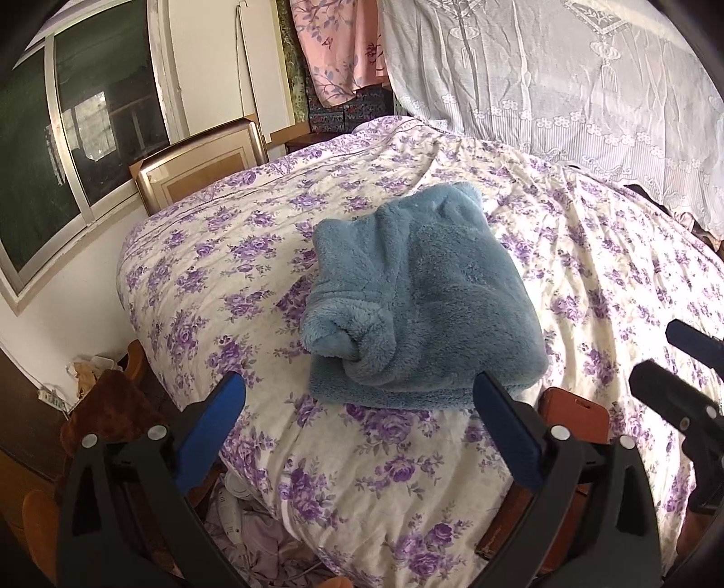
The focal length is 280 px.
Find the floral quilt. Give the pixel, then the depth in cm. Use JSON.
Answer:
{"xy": [588, 253], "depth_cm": 31.1}

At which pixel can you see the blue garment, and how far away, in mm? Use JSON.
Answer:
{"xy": [421, 294], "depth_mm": 203}

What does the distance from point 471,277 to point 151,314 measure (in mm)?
369

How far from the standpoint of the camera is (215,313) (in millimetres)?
285

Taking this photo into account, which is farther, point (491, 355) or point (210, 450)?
point (491, 355)

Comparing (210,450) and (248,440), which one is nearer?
(210,450)

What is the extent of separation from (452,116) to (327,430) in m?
0.991

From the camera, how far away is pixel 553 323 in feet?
0.807

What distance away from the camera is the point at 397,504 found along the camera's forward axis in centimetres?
14.8

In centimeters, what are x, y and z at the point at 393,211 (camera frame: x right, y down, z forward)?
(3.4, -8.4, 26.3)

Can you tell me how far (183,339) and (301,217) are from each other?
26.4cm

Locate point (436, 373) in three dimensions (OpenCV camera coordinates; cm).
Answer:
(4.7, 4.6, 16.1)

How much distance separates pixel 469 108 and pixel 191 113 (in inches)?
46.53

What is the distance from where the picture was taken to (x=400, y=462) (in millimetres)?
168

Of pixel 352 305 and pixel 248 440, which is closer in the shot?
pixel 352 305

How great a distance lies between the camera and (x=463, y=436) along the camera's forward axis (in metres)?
0.172

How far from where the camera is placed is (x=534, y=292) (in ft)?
0.920

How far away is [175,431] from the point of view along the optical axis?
0.209 feet

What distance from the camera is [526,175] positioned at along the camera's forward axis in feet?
1.733

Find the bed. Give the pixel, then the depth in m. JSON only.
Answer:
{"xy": [362, 475], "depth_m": 0.167}
